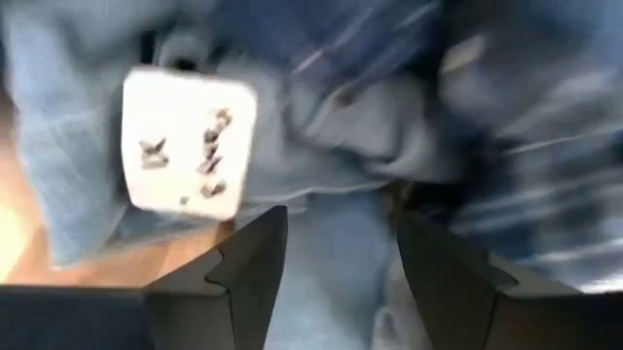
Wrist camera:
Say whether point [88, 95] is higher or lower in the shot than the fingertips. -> higher
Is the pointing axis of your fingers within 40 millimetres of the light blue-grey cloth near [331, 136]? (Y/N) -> Y
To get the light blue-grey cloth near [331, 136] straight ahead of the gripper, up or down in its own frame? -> up
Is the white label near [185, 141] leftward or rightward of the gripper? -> left
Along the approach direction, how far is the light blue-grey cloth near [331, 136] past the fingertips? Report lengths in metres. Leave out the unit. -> 0.017
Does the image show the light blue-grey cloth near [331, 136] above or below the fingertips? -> above
